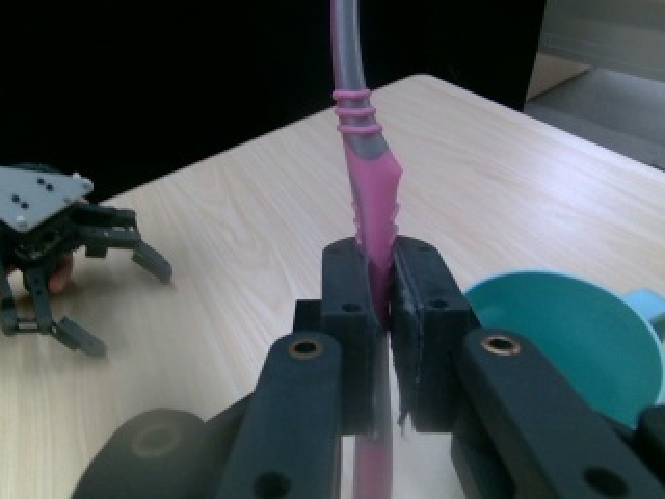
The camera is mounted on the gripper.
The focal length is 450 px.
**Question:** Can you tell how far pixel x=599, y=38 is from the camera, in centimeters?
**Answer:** 139.1

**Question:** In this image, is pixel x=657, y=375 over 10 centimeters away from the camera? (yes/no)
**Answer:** Yes.

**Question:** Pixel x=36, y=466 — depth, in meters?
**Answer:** 0.298

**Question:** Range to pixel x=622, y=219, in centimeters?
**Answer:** 36.6

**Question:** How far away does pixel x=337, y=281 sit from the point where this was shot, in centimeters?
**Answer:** 8.6

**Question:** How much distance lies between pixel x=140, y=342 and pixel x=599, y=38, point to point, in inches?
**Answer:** 63.0

